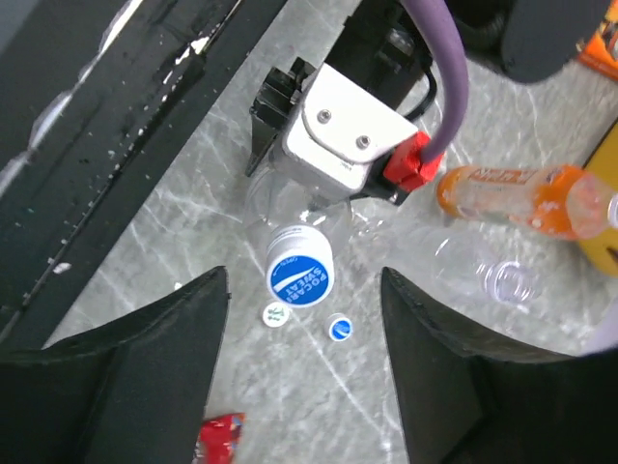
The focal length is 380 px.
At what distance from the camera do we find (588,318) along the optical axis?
63.4cm

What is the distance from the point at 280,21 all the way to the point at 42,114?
0.771 ft

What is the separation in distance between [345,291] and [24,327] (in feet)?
1.06

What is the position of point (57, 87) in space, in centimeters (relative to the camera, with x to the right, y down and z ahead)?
(-22.1, -12.1, 32.0)

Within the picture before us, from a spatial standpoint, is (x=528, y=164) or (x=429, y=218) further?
(x=528, y=164)

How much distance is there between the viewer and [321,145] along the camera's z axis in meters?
0.16

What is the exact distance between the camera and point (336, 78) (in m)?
0.16

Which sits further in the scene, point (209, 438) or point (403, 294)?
point (209, 438)

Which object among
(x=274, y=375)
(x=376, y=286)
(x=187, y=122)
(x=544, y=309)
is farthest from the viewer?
(x=544, y=309)

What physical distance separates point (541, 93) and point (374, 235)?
1.028 feet

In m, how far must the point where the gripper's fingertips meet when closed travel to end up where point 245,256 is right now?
0.27

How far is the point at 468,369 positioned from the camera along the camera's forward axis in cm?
6.1

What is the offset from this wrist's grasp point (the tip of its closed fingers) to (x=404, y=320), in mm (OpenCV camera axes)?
(30, 7, -41)

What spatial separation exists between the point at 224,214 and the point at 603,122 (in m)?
0.58

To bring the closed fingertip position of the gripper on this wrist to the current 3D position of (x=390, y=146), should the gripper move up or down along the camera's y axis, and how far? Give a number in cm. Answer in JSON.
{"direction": "up", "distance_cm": 5.5}

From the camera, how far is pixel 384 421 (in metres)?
0.51

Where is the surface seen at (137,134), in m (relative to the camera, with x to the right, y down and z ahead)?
(-0.166, -0.088, 0.351)

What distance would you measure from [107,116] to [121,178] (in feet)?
0.18

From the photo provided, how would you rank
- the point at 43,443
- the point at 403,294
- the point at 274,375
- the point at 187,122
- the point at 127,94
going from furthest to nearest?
the point at 274,375 → the point at 187,122 → the point at 127,94 → the point at 403,294 → the point at 43,443

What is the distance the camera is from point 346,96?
0.530 feet

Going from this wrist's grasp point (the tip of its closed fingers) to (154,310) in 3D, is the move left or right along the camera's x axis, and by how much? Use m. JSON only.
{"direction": "left", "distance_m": 0.036}

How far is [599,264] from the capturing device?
0.58m

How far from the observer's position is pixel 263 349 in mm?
432

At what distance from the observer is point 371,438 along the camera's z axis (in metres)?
0.51

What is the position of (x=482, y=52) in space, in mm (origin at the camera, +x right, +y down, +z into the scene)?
(74, -78, 167)

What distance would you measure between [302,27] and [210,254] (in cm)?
25.3

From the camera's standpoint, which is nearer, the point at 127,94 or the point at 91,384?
the point at 91,384
